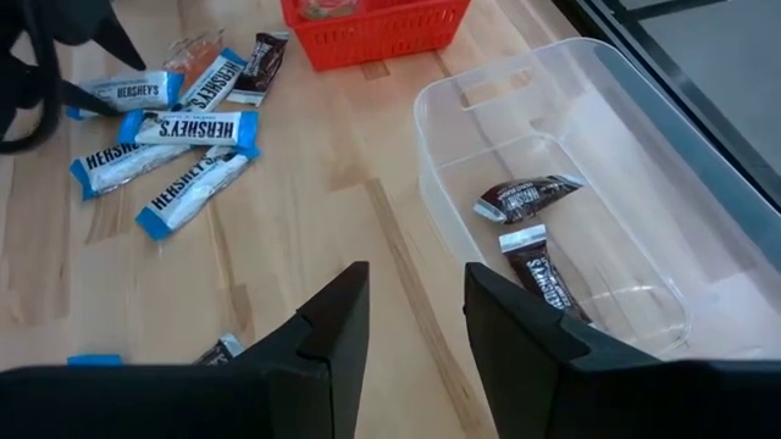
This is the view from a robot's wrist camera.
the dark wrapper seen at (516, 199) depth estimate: 10.3 in.
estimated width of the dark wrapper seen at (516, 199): 1.0 in.
